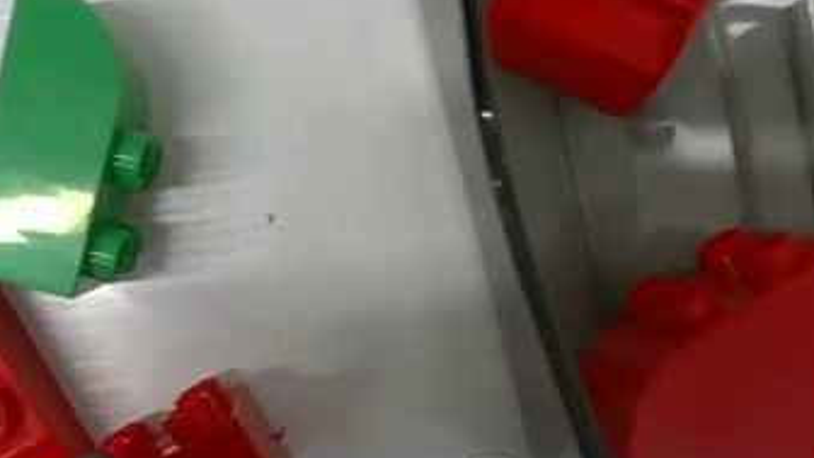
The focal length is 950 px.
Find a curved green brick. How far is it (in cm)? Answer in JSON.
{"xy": [69, 151], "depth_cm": 14.6}
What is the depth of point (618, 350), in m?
0.168
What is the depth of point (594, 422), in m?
0.173
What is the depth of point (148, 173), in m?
0.163
